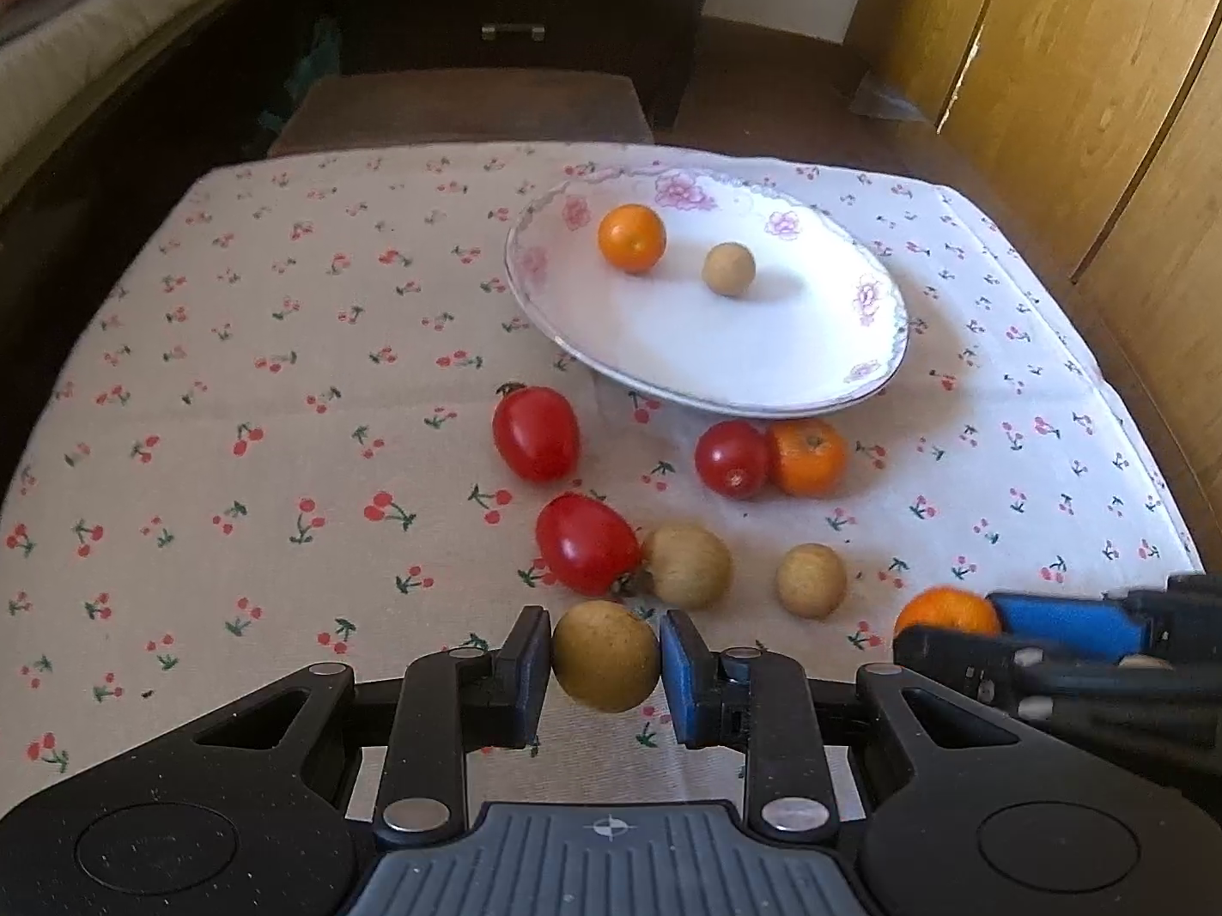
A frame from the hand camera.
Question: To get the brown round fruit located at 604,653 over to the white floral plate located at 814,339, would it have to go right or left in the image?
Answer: Right.

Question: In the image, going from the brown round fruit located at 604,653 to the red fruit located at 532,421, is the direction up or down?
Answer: Up.

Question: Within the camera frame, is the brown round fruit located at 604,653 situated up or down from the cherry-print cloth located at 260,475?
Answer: Down.

